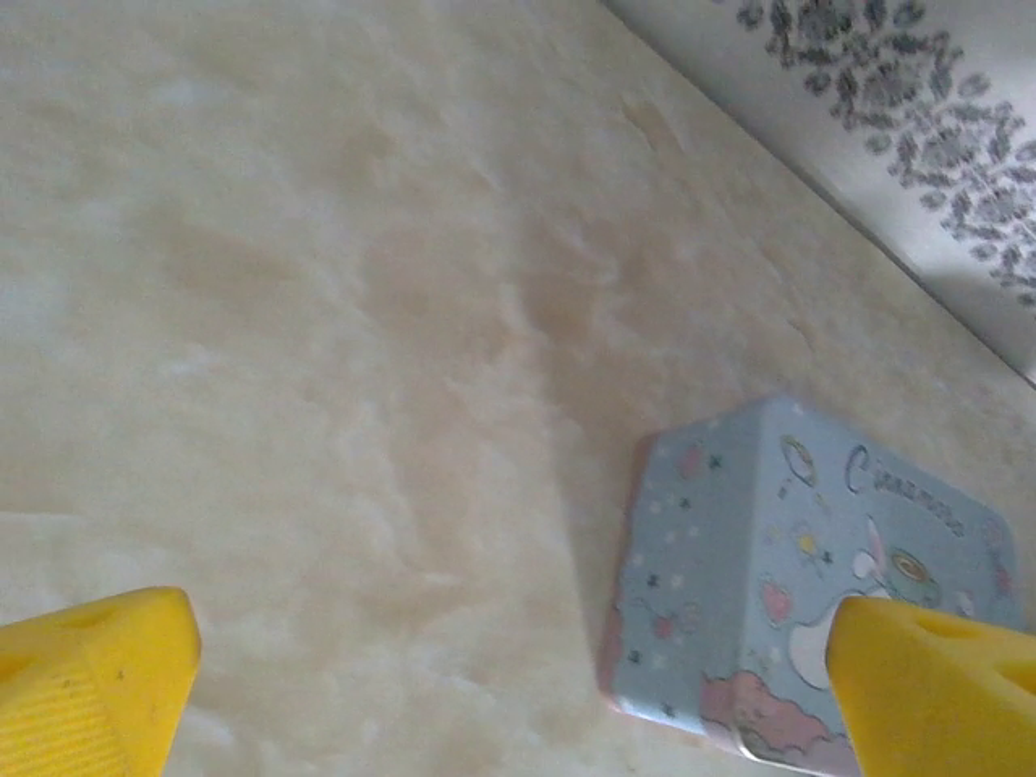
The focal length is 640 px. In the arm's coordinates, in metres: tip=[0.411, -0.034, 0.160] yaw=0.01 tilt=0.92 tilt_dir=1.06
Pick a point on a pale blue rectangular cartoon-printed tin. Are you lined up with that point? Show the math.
Pale blue rectangular cartoon-printed tin: at (771, 513)
Where the gripper would land, going straight down: (284, 602)
Gap right in the picture ≈ 0.148 m
Gap up in the picture ≈ 0.031 m
Picture right, in the arm's axes = (cos(yaw), sin(yaw)) = (cos(0.01), sin(0.01)) = (1.000, 0.010)
Picture up, in the arm's axes = (-sin(yaw), cos(yaw)) = (-0.010, 1.000)
Move = gap right * picture right + gap up * picture up = 0.148 * (1.000, 0.010) + 0.031 * (-0.010, 1.000) = (0.148, 0.032) m
Goal = tip + move = (0.411, -0.034) + (0.148, 0.032) = (0.559, -0.002) m
Length of the move = sqrt(0.148^2 + 0.032^2) = 0.151 m
Lined up (within 0.02 m)? 0.151 >= 0.02, so no
